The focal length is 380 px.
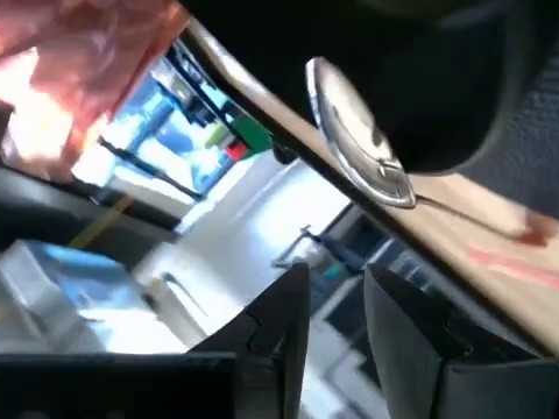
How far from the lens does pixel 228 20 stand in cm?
13.9

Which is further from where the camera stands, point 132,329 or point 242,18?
point 132,329

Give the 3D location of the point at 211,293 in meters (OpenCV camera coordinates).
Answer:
(-0.787, 0.988, 4.452)

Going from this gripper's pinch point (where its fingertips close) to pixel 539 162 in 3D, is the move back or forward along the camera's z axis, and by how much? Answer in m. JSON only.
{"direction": "forward", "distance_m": 0.057}

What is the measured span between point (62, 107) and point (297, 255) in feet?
10.879

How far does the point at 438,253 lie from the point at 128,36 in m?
0.444

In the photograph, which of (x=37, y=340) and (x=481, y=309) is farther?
(x=37, y=340)

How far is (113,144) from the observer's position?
12.078 feet

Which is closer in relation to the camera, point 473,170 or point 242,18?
point 242,18

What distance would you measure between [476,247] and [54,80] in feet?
1.143

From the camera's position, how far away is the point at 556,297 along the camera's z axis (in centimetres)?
29.3

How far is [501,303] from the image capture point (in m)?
0.453

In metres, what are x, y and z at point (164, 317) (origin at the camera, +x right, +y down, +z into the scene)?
(-1.276, 1.209, 4.290)

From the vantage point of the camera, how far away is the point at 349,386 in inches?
129.47

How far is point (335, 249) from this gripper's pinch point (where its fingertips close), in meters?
3.204

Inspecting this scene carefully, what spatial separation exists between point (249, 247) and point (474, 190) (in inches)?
170.29

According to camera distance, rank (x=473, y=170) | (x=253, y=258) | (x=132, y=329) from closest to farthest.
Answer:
1. (x=473, y=170)
2. (x=132, y=329)
3. (x=253, y=258)

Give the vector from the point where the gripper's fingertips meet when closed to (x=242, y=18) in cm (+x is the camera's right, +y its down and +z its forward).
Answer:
(-3.1, -9.0, 3.0)

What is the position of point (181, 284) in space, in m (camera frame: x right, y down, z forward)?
(-1.168, 0.901, 4.584)

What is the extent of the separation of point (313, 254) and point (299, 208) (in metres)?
1.165

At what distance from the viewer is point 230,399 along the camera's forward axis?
3.5cm

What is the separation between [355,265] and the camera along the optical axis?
10.442ft

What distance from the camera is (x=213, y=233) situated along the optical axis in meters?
4.693

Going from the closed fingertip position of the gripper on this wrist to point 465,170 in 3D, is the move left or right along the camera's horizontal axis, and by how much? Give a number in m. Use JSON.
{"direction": "right", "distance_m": 0.101}

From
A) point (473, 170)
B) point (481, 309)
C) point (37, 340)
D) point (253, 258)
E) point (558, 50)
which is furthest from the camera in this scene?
point (253, 258)

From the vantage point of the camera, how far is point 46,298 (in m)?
3.362

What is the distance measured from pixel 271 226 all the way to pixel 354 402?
2105 mm
